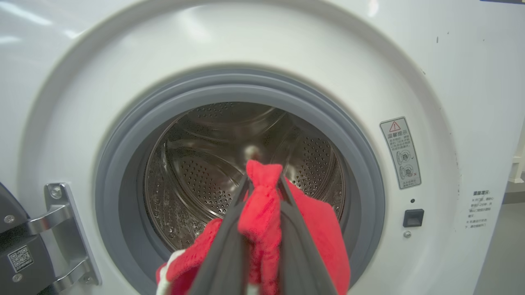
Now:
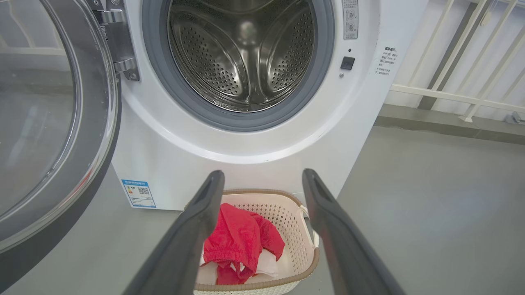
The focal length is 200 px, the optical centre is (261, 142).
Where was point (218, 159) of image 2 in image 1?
out of view
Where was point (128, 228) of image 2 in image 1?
out of view
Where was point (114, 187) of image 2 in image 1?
out of view
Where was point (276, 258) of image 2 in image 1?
out of view
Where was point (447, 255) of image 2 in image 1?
out of view
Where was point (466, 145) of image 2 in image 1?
out of view
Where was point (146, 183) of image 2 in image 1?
out of view
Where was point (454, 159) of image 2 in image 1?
out of view
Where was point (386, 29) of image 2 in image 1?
[468, 168]
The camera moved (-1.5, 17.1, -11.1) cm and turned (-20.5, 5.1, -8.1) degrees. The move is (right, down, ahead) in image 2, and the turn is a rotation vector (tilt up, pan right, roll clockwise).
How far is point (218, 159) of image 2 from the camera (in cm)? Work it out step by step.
Same point in image 1: out of view, so can't triangulate
Depth ≈ 47.2 cm
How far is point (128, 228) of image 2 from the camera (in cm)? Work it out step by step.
Same point in image 1: out of view, so can't triangulate
Depth ≈ 53.2 cm
